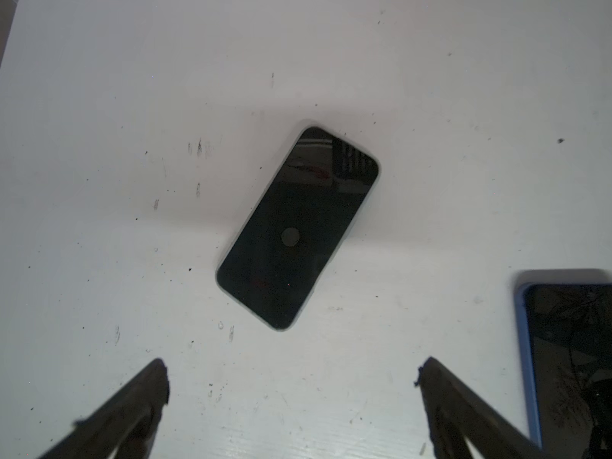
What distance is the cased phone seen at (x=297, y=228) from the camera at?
0.204 m
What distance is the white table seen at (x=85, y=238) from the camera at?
0.222 m
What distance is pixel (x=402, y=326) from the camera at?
0.202 m
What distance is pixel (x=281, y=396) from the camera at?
0.199 m
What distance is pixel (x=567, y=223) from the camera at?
0.207 m
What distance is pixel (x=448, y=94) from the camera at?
0.224 m
